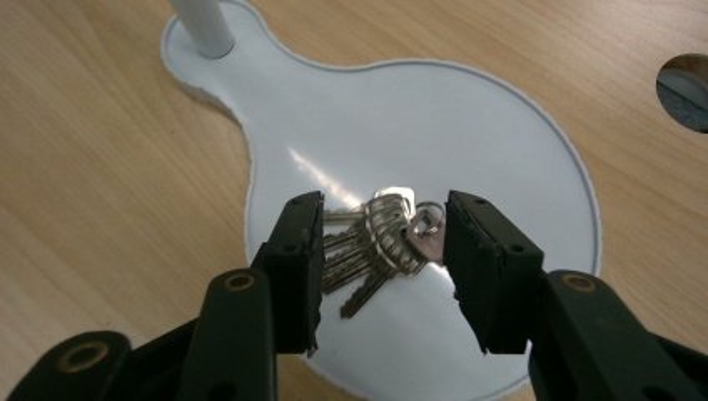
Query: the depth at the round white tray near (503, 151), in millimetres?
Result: 185 millimetres
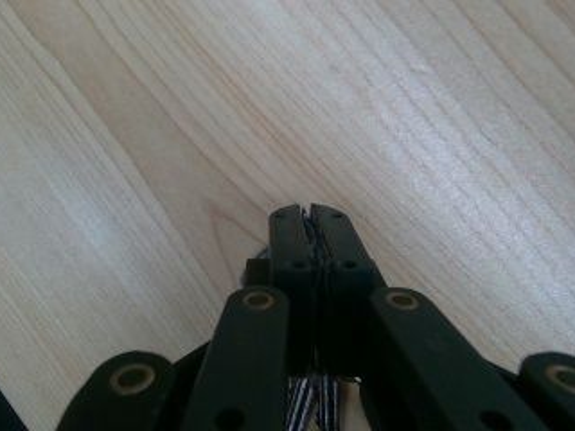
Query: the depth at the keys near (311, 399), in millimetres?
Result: 94 millimetres
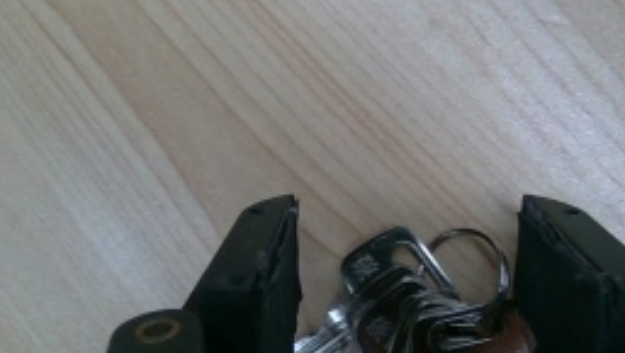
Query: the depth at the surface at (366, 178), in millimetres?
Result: 118 millimetres
